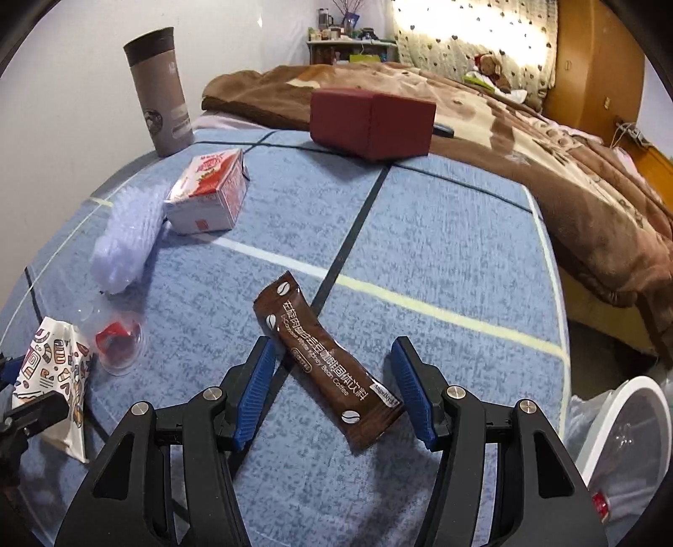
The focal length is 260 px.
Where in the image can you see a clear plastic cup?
(118,341)

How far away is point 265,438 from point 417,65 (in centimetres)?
256.1

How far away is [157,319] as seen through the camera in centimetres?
13.2

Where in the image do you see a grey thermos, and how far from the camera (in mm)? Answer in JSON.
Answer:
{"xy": [158, 93], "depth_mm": 217}

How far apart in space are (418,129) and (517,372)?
0.234 meters

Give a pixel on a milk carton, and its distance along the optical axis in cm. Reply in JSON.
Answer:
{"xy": [210, 194], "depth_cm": 15.5}

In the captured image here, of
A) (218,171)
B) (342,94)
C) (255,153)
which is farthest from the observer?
(255,153)

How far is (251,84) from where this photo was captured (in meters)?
0.555

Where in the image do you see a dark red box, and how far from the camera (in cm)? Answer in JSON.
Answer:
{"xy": [372, 120], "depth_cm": 19.1}

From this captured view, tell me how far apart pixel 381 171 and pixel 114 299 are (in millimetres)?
250

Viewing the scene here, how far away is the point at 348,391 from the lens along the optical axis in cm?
10.2

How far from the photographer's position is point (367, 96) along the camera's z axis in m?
0.177

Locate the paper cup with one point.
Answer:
[55, 370]

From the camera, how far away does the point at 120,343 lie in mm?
109

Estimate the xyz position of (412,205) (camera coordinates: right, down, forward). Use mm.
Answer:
(65, -58, 191)

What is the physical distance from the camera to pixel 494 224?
7.07 inches

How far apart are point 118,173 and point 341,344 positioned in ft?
1.392

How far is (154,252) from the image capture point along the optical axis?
16.7 cm

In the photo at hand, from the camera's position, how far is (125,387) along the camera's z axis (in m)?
0.103

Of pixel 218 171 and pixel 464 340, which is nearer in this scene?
pixel 464 340

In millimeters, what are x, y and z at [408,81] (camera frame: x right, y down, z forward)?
(305, -775, 765)

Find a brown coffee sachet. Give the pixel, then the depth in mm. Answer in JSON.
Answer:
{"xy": [311, 337], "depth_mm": 118}

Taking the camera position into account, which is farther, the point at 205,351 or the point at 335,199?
the point at 335,199
